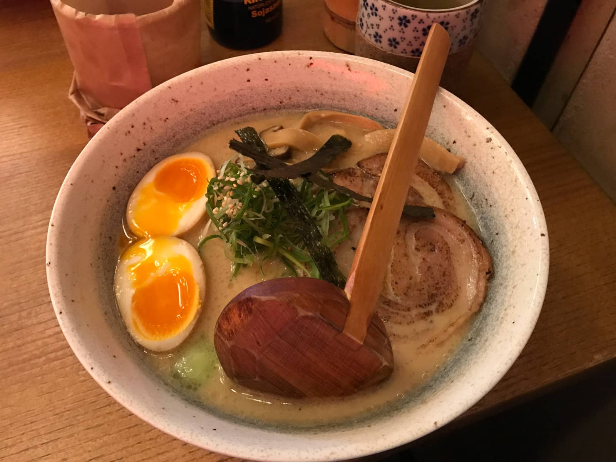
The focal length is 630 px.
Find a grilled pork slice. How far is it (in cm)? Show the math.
Pixel: (427, 275)
Edge pixels: (359, 207), (467, 318)
Apparent size = √((467 − 359)² + (318 − 207)²) = 155 px
Actual size ≈ 7.3 cm
Depth = focal length × actual size / apparent size = 630 × 7.3 / 155 = 29.7 cm
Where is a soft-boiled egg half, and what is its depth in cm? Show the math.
Pixel: (159, 291)
Edge pixels: (158, 350), (161, 236)
Apparent size = √((161 − 158)² + (350 − 236)²) = 114 px
Actual size ≈ 5.3 cm
Depth = focal length × actual size / apparent size = 630 × 5.3 / 114 = 29.3 cm
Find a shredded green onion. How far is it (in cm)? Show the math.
Pixel: (270, 220)
Edge pixels: (206, 206), (348, 237)
Apparent size = √((348 − 206)² + (237 − 206)²) = 145 px
Actual size ≈ 7.1 cm
Depth = focal length × actual size / apparent size = 630 × 7.1 / 145 = 30.8 cm
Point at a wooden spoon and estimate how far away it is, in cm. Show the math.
Pixel: (318, 310)
Edge pixels: (275, 394), (448, 36)
Apparent size = √((448 − 275)² + (394 − 36)²) = 398 px
Actual size ≈ 15.6 cm
Depth = focal length × actual size / apparent size = 630 × 15.6 / 398 = 24.7 cm
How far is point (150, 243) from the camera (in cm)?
30.5
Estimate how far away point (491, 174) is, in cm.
30.6
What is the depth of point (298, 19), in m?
0.44
